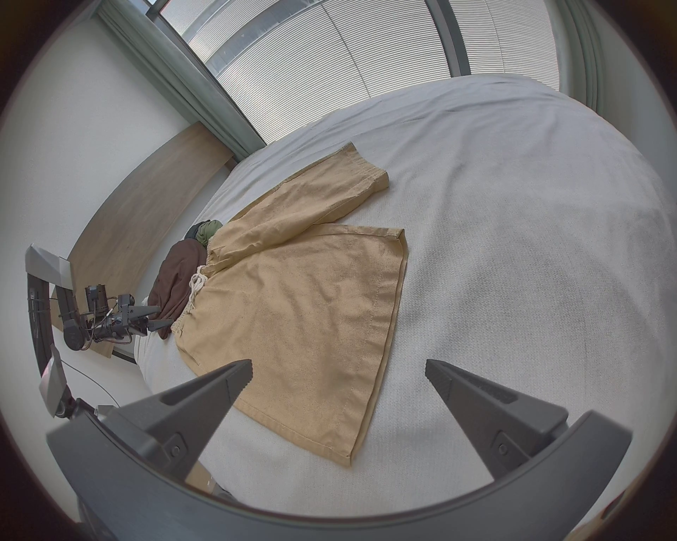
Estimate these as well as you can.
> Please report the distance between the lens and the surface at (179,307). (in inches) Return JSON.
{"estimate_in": 16}
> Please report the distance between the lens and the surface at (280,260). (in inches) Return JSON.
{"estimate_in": 11}
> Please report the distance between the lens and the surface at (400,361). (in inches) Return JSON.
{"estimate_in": 6}
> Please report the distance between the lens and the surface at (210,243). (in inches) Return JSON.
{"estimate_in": 16}
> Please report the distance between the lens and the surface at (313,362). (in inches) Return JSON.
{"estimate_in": 7}
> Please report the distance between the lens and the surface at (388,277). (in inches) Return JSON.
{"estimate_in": 7}
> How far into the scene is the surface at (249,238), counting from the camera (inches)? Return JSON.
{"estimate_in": 13}
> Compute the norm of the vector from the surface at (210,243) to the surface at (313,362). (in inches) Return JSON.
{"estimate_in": 16}
